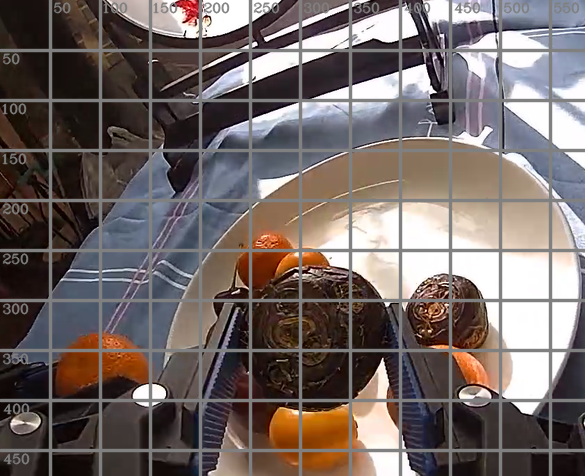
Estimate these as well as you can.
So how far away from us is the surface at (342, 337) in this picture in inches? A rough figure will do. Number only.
4
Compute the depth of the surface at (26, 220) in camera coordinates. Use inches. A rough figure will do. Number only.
107
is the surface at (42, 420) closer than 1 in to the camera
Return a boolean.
False
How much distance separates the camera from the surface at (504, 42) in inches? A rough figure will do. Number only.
15
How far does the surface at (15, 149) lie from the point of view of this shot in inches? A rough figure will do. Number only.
73
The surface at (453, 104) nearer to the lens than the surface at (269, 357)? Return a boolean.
False
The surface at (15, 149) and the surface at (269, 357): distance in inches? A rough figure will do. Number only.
90
